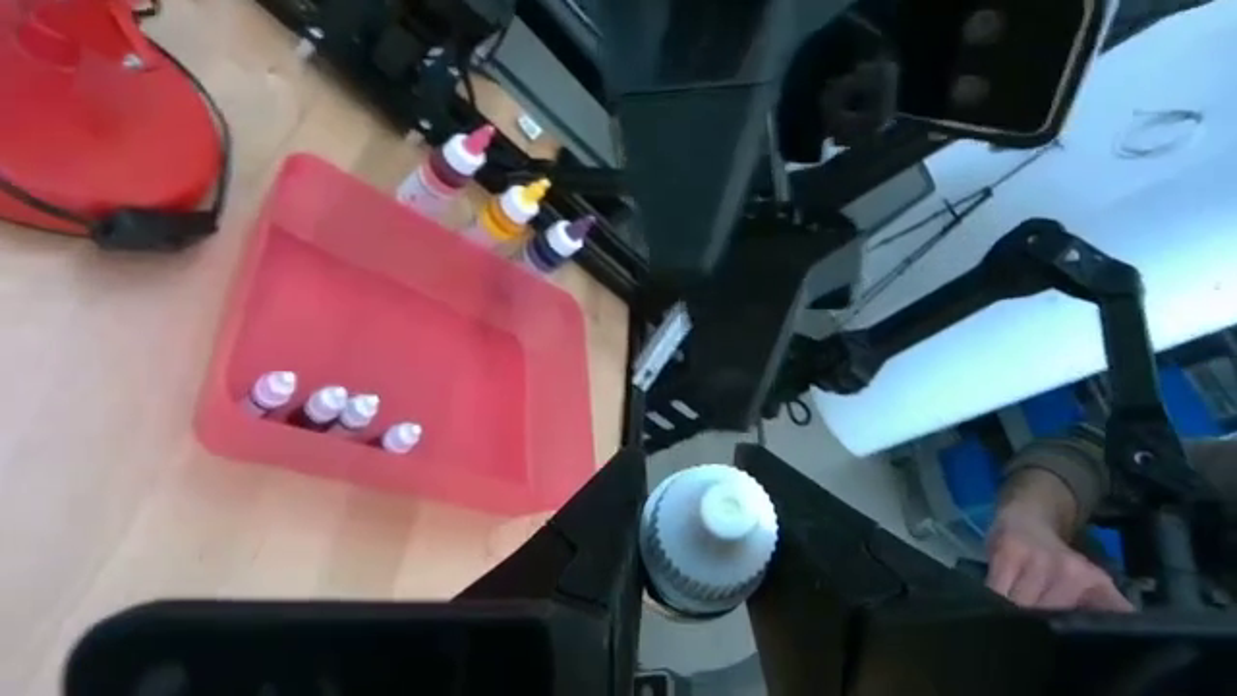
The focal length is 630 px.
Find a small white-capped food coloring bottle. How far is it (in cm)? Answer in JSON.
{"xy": [706, 546], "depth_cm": 7.6}
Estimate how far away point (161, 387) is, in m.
0.332
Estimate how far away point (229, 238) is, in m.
0.397
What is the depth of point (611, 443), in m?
0.610
